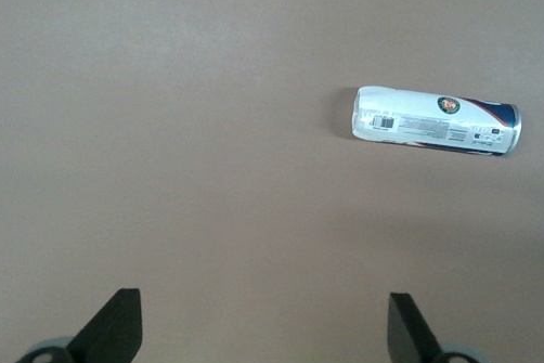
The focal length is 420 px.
* **the can depth (cm):** 55
* **estimated width of the can (cm):** 7
* **true length of the can (cm):** 22
